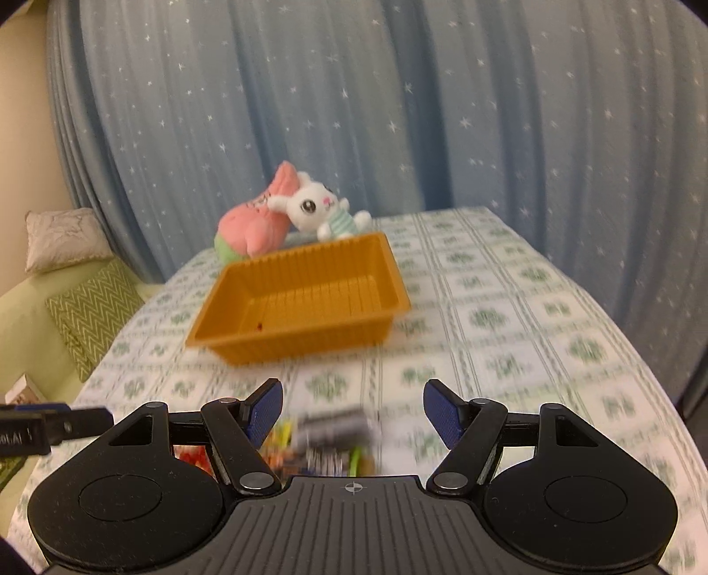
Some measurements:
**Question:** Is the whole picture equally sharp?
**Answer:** No, parts of it are blurry.

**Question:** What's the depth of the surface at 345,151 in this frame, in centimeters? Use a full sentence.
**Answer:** The estimated depth of the surface at 345,151 from the camera is 84.5 cm.

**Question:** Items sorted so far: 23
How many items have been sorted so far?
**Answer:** 23 items

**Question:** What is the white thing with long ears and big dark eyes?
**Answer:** A plush bunny toy.

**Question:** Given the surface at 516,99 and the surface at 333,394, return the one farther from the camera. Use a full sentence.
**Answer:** Of the surface at 516,99 and the surface at 333,394, the one sitting further away is the surface at 516,99.

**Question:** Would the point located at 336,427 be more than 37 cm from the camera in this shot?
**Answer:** no

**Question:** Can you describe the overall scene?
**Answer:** A black gripper reaches over a table covered with a white cloth that has a green floral pattern. An empty bin and two soft toys sit on the table, with a small pile of assorted items nearer the gripper. Behind it are long patterned curtains, and a pale green seat with cushions is on the left.

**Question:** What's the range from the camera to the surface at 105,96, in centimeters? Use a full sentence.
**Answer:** Measured from the camera, the surface at 105,96 is 88.0 cm away.

